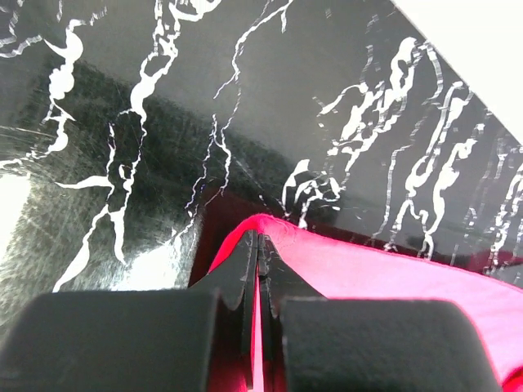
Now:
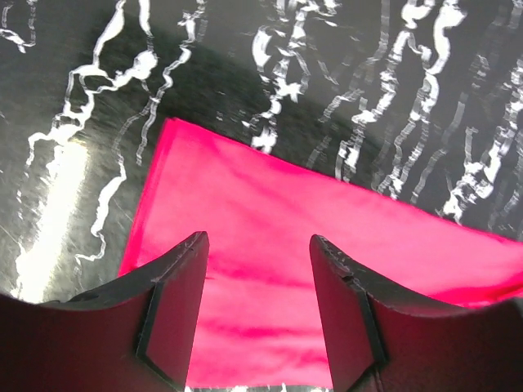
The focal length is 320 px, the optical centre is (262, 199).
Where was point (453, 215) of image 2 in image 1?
hidden
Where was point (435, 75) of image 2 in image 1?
[431, 234]
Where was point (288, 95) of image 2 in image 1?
hidden
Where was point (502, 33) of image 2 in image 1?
[489, 185]
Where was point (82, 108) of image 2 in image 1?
hidden
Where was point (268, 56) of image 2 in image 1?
hidden
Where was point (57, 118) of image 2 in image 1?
out of view
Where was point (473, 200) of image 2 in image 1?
hidden
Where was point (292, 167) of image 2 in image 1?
hidden
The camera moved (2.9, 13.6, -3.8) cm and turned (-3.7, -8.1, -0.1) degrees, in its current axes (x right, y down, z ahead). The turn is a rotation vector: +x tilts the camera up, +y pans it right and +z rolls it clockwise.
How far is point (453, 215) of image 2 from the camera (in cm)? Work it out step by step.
Same point in image 1: hidden, so can't triangulate
Depth ~ 36.7 cm
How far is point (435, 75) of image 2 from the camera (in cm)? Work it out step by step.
Same point in image 1: (431, 234)
Lens distortion: small
Without the rotation = (431, 234) rotated by (3.7, 8.1, 0.1) degrees = (493, 216)
Disparity in y = 216 - 75 = 141 px
Pixels from centre = 216 - 199 = 17 px
Depth = (focal length * move down - pixels from centre * move ahead) / disparity = (320 * 13.6 - 17 * (-3.8)) / 141 = (4352 - (-64.6)) / 141 = 4416.6 / 141 = 31.3 cm
